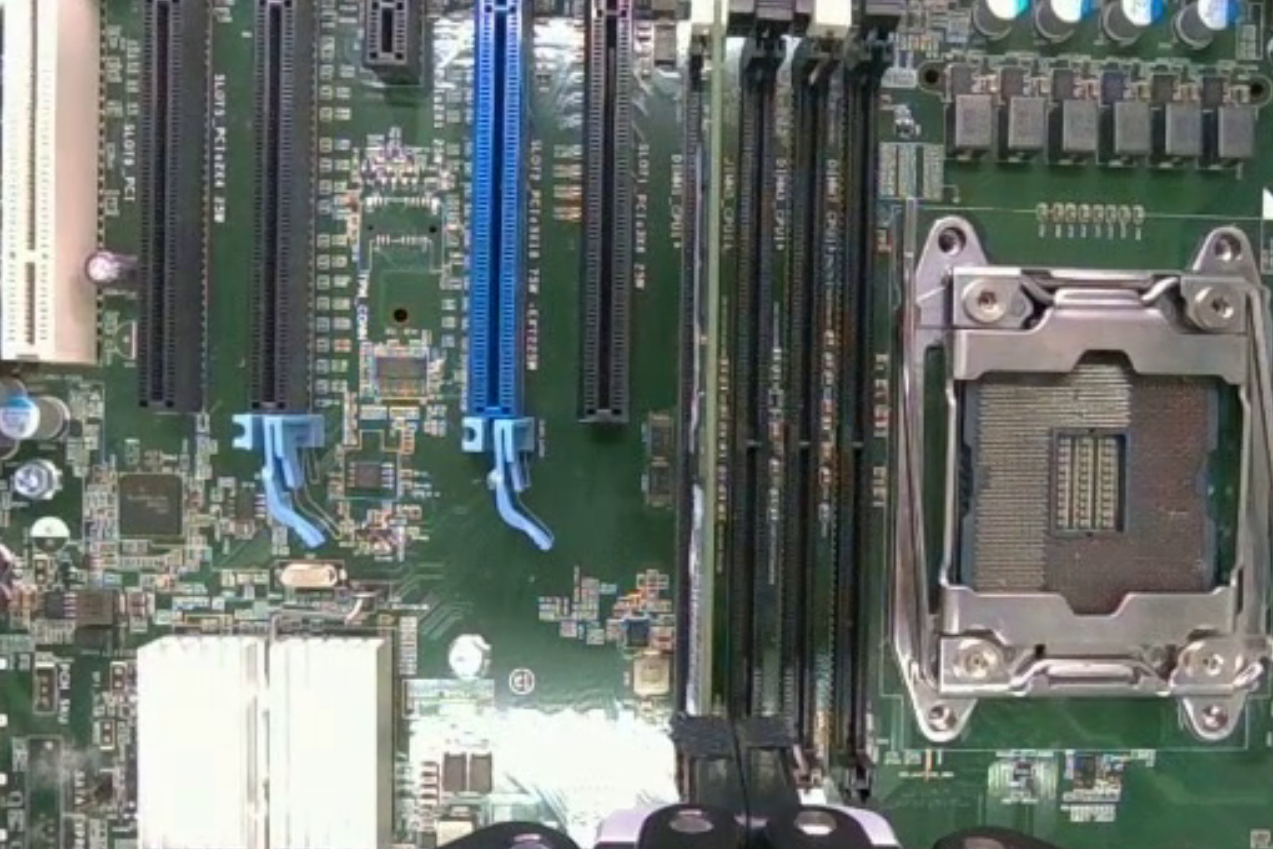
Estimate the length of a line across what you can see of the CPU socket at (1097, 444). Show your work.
True size ≈ 8.3 cm
Edges: (1097, 270), (1097, 695)
Size in pixels = 695 − 270 = 425 px
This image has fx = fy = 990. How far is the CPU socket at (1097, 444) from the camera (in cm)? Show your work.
Distance from the camera = focal length × true size / size in pixels = 990 × 8.3 / 425 = 19.3 cm
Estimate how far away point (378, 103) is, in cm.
18.9
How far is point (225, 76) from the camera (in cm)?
18.7
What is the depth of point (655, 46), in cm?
19.0
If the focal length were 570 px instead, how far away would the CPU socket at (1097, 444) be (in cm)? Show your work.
Distance from the camera = focal length × true size / size in pixels = 570 × 8.3 / 425 = 11.1 cm
